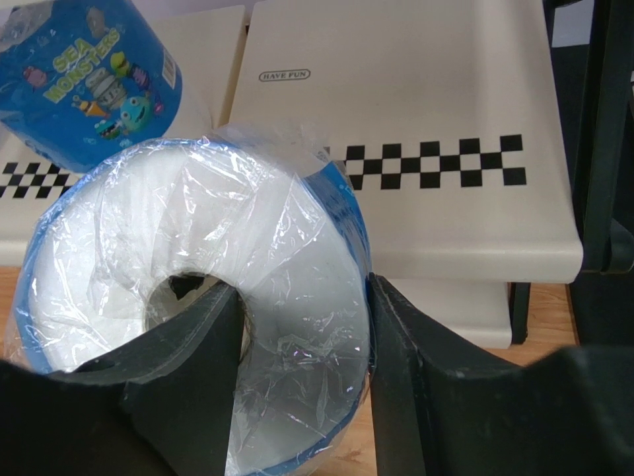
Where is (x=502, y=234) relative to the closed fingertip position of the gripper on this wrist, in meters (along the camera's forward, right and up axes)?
(0.092, 0.110, 0.019)

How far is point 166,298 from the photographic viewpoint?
134 mm

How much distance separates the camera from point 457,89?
29.4 cm

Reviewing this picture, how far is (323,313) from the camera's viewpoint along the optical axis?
12.6cm

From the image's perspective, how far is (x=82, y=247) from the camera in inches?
5.13

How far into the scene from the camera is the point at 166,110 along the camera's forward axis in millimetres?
265

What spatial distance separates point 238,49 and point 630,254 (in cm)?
31.6

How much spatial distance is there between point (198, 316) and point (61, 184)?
1.011 ft

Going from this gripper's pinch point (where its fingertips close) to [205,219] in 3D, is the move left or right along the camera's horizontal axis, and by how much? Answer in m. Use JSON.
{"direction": "left", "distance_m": 0.027}

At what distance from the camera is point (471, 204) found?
0.836ft

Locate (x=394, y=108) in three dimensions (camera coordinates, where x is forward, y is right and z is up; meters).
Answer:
(0.300, 0.054, 0.091)

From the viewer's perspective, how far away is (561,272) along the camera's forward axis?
0.769ft

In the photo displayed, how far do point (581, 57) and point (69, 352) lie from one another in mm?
633

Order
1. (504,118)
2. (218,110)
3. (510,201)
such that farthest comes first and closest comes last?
(218,110) > (504,118) > (510,201)

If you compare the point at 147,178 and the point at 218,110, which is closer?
the point at 147,178

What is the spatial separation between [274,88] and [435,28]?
12.9 centimetres

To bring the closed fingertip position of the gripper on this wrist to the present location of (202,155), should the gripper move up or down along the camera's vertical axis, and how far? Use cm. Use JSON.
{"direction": "up", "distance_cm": 4.1}

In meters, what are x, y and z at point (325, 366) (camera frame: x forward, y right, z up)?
(0.128, 0.002, -0.038)

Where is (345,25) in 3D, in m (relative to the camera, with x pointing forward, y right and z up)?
(0.344, 0.023, 0.172)

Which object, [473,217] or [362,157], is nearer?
[473,217]

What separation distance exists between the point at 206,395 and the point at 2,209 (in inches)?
13.69

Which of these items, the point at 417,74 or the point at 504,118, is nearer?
the point at 504,118

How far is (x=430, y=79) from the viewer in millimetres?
303

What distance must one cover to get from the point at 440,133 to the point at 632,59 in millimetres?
105

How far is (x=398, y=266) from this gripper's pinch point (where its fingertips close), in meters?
0.119

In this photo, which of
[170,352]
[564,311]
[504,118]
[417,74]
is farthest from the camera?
[564,311]

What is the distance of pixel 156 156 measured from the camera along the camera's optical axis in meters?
0.124
